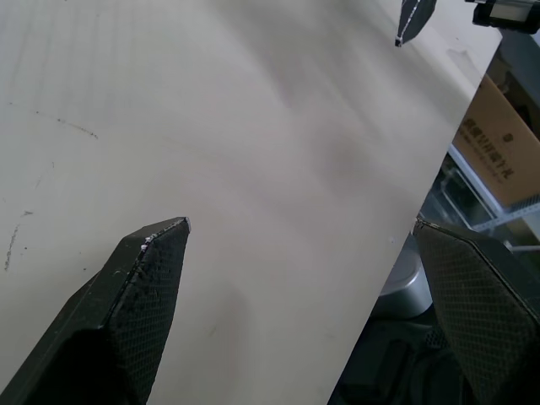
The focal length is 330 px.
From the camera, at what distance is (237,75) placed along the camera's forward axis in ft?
0.557

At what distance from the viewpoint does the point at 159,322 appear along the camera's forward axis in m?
0.075

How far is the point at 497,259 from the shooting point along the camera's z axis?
6.7 centimetres

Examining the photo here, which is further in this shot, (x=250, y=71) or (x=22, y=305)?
(x=250, y=71)

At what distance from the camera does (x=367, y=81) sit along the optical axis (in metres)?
0.240

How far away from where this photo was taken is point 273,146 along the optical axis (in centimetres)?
16.3

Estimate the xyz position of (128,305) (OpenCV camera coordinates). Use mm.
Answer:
(-27, 19, 62)

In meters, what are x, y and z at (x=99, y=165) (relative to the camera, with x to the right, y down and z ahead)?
(-0.059, -0.012, 0.114)

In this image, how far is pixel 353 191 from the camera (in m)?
0.181

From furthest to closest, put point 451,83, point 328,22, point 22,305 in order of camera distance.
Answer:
point 451,83, point 328,22, point 22,305

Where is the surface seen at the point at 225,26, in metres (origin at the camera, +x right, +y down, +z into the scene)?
(-0.025, -0.096, 0.181)

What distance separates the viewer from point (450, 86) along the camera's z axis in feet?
1.095

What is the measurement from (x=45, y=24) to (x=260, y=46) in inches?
4.11

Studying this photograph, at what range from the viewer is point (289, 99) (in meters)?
0.184

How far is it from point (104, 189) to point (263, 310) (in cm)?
7.1

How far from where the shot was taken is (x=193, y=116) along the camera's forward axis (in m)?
0.144

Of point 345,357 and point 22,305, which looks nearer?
point 22,305

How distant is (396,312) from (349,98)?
0.219 metres

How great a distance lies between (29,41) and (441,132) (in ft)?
0.916

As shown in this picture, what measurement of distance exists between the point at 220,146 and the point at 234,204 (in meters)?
0.028

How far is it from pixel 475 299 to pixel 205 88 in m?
0.135

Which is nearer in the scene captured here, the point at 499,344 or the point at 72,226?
the point at 499,344

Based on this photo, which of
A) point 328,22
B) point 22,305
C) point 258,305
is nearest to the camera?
point 22,305
